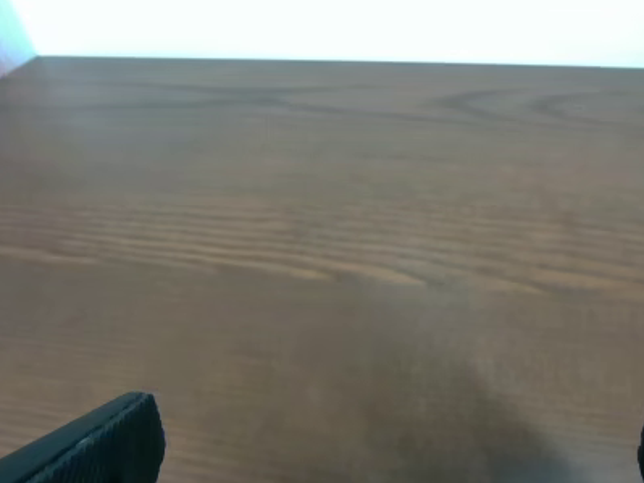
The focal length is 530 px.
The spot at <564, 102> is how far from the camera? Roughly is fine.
about 0.48 m

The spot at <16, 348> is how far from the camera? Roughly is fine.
about 0.33 m

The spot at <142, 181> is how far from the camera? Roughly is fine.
about 0.45 m

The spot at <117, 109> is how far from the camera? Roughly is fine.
about 0.56 m

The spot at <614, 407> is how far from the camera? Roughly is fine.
about 0.24 m

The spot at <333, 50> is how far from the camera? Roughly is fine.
about 0.64 m

